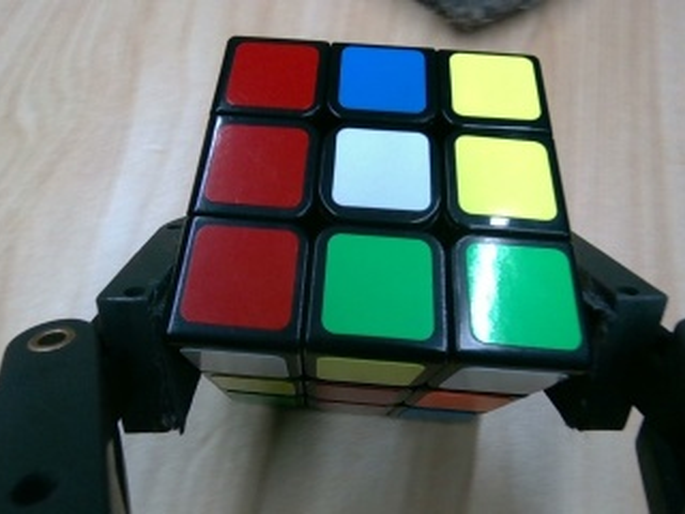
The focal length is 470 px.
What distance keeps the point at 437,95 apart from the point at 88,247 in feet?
0.331

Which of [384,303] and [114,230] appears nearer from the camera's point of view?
[384,303]

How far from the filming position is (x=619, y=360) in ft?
0.236

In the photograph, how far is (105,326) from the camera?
0.223 feet

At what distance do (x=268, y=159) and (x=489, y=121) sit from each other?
0.123ft

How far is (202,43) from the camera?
161 millimetres

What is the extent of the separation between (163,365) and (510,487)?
0.081 meters

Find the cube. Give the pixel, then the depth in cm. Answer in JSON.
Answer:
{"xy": [375, 193], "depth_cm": 7.2}

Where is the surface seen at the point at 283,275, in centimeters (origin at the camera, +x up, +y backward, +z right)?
(-0.3, -6.6, -0.8)

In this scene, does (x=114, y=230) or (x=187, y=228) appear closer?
(x=187, y=228)

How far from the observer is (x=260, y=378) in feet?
0.256

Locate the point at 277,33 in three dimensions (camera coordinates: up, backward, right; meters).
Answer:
(0.080, -0.166, -0.024)

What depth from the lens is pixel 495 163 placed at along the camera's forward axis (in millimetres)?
76

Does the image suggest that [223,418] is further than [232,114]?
Yes

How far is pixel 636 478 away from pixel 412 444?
5.1 cm

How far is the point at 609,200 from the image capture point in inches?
5.47

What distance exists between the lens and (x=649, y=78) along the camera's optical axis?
6.36 inches

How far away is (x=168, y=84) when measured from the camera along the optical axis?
153mm
